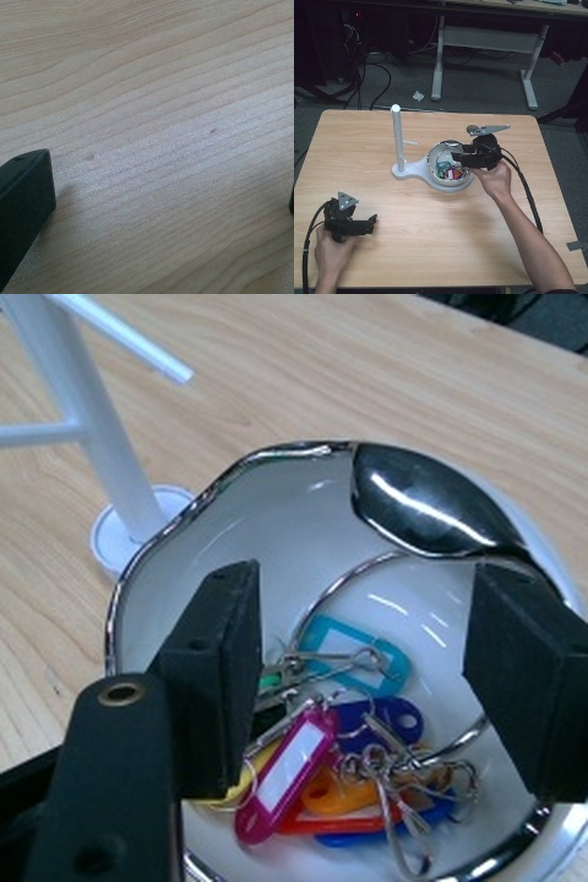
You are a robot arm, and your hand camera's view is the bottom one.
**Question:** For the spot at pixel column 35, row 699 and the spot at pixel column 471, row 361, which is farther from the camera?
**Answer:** the spot at pixel column 471, row 361

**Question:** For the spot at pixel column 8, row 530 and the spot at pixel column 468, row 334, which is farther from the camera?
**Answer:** the spot at pixel column 468, row 334

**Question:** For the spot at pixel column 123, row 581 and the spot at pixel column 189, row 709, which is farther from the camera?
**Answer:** the spot at pixel column 123, row 581

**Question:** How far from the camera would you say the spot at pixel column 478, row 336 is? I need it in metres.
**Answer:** 0.350 metres

